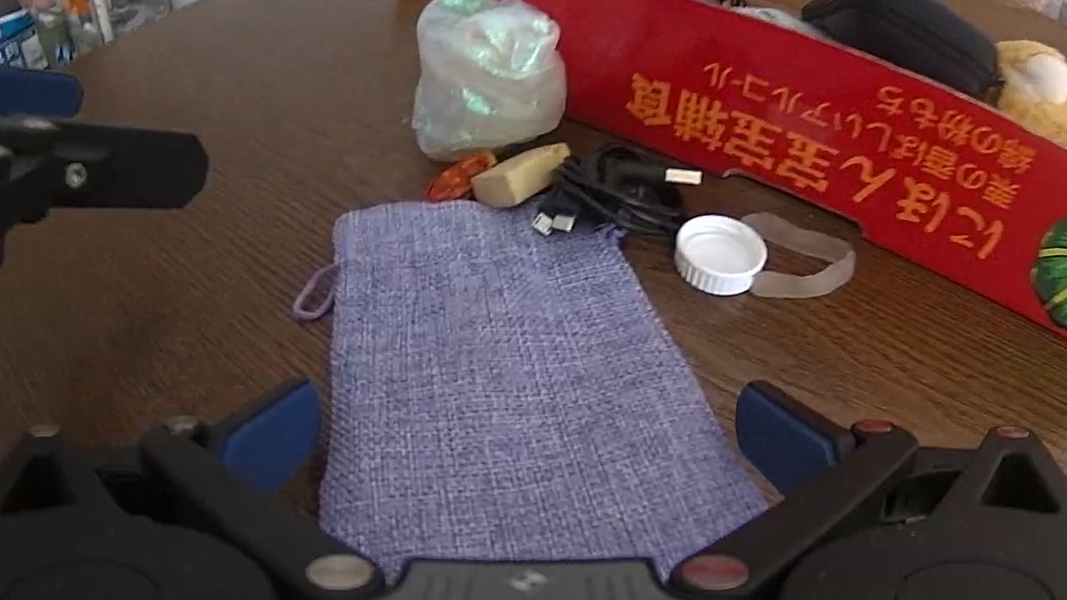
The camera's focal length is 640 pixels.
> Which direction, right or left, would a camera pan that heads away from the red cardboard box at pixel 941,182?
Left.
> After swapping the positions of the white bottle cap at pixel 722,251 and the yellow plush toy at pixel 1045,96 in an editor, which side of the white bottle cap at pixel 722,251 is the yellow plush toy at pixel 1045,96 on, right or left?
Left.
> Asked to hand over the left-hand one of the two as seen in the picture, which would you give, the white bottle cap at pixel 722,251 or the yellow plush toy at pixel 1045,96?
The white bottle cap.
